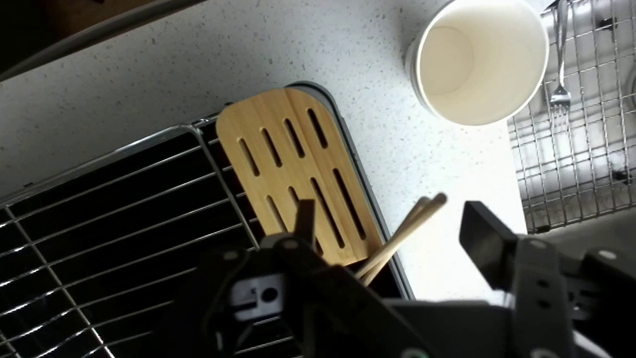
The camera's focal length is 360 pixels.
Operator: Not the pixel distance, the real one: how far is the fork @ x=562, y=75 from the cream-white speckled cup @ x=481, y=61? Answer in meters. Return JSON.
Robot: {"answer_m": 0.333}
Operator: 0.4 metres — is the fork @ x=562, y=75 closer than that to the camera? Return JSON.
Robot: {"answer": false}
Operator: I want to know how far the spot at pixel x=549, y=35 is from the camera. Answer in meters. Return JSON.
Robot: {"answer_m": 0.548}
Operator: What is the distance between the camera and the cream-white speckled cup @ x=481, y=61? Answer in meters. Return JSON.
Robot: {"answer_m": 0.325}
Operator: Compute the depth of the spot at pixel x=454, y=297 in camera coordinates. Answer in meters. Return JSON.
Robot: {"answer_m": 0.441}
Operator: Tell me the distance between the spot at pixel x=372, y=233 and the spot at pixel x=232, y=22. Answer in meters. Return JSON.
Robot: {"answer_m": 0.263}
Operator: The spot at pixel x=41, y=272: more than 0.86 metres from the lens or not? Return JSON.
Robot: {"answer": false}
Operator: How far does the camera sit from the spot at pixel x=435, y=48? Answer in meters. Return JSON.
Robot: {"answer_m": 0.343}
